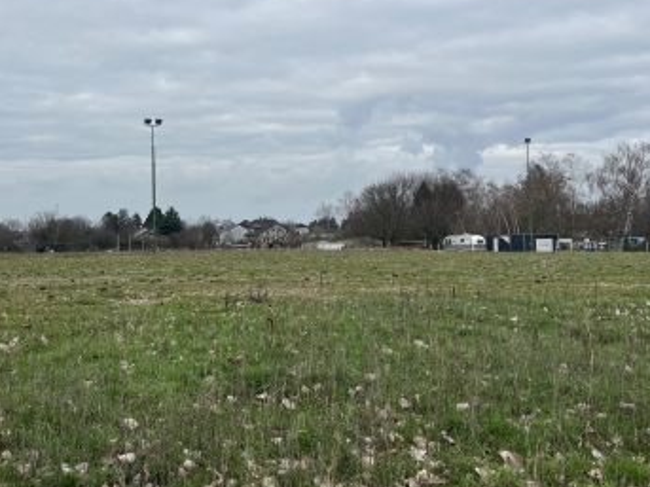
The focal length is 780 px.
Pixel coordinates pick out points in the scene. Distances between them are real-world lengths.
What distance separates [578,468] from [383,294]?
924 centimetres

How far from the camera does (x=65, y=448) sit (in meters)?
6.70

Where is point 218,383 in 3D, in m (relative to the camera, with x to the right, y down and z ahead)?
(-1.22, 1.59, 8.88)

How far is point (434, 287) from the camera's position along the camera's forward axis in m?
19.3

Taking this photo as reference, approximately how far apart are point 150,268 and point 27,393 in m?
23.9

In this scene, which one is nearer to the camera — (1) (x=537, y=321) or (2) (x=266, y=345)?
(2) (x=266, y=345)

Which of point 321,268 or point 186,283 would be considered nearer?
point 186,283

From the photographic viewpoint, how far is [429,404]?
843cm

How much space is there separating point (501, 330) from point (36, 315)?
25.1ft

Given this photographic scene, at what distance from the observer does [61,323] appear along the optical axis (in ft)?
40.1

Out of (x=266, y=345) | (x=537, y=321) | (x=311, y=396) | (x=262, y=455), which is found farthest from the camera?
(x=537, y=321)

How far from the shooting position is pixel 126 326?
38.9ft

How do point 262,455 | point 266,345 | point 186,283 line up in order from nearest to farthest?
point 262,455
point 266,345
point 186,283

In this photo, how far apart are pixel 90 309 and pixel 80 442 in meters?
7.56

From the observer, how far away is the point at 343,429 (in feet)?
25.0

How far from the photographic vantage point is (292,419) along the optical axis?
25.7 ft

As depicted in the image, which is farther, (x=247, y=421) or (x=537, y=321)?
(x=537, y=321)

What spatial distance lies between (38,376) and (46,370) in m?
0.36

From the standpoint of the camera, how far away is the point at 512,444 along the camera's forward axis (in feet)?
25.2

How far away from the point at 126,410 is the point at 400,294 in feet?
27.1

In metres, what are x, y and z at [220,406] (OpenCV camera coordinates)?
(-1.07, 1.65, 7.95)

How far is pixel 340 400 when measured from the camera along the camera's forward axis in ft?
28.0

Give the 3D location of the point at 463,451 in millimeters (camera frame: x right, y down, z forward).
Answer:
(1240, 1898, 7482)
